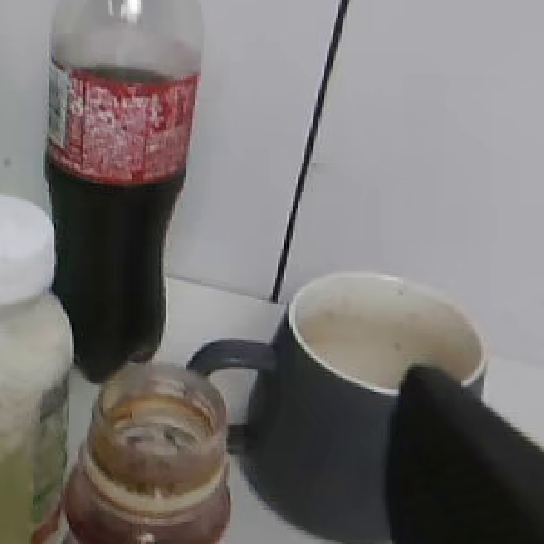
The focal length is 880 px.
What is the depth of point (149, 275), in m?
0.40
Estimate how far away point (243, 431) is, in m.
0.37
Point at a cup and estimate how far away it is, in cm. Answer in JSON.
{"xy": [355, 329], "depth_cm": 37.9}
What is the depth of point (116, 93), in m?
0.34
